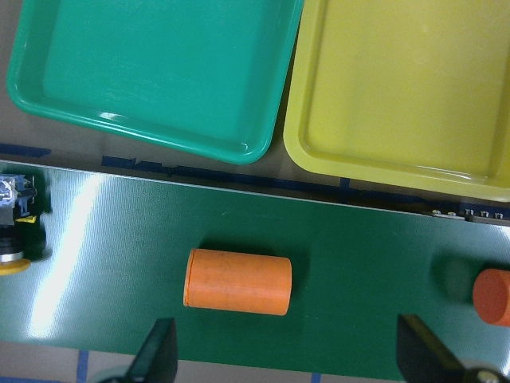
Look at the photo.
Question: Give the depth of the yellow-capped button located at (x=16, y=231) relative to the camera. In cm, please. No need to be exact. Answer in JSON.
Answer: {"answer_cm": 29}

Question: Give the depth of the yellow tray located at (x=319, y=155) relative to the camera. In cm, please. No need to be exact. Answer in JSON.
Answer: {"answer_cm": 36}

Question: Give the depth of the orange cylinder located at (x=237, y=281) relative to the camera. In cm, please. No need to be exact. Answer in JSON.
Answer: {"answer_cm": 28}

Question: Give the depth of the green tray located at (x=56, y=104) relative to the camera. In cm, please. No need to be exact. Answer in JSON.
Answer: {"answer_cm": 35}

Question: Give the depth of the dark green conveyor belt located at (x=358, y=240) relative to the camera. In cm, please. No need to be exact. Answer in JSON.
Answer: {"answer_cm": 32}

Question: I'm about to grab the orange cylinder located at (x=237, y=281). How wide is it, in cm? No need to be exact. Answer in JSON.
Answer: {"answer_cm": 5}

